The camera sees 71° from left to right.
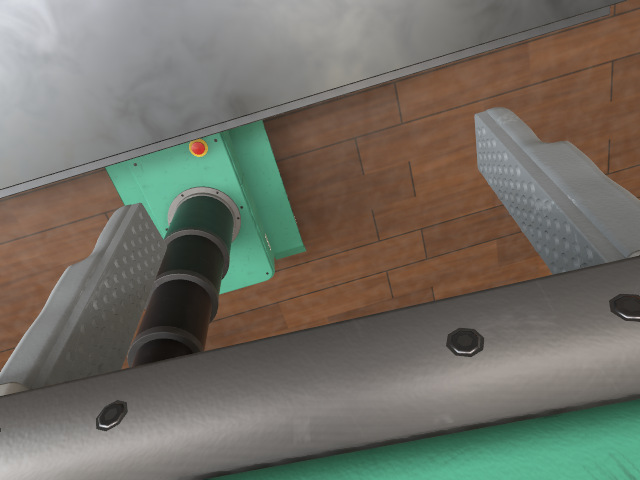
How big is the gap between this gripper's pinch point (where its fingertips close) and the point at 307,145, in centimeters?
131.3

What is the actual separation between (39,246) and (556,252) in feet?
5.564

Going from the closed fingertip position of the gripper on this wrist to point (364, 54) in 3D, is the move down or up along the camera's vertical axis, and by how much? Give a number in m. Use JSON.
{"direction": "up", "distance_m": 0.198}

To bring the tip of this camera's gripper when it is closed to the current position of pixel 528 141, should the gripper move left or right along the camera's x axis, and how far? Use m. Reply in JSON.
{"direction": "right", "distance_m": 0.058}

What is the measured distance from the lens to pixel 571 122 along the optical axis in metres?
1.497

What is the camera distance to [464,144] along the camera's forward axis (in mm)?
1490

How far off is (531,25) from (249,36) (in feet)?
1.082

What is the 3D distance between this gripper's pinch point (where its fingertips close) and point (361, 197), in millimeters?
1398

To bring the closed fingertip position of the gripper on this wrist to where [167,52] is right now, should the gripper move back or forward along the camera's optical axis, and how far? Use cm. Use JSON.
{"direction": "forward", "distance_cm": 35.2}

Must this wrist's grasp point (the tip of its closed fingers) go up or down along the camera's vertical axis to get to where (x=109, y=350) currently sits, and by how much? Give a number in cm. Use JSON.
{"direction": "down", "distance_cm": 4.7}

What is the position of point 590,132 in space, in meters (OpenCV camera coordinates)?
(0.909, -0.361, 1.520)

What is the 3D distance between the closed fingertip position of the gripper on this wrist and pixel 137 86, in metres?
0.446

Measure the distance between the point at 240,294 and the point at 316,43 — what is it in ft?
4.107

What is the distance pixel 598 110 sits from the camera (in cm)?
148.8

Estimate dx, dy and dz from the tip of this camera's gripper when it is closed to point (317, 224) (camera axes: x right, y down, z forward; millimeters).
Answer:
(-5, -35, 1412)

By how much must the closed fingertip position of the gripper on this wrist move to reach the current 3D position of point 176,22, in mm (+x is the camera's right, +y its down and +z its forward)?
(-152, -217, 339)

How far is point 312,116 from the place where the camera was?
1.394 m

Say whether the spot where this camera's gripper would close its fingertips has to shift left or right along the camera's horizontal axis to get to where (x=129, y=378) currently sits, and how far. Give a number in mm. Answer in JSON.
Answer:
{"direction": "left", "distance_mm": 26}

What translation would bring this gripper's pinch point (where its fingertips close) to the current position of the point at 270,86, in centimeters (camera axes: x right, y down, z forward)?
(-5.4, -16.2, 38.0)

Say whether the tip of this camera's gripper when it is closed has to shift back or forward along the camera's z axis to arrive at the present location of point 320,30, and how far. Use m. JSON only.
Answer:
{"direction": "forward", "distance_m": 0.359}
